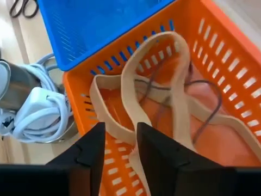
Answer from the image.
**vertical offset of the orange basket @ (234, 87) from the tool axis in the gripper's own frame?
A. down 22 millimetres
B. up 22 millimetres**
B

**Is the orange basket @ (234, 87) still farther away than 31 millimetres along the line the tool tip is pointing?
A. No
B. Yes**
A

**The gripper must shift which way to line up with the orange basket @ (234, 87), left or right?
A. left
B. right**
B

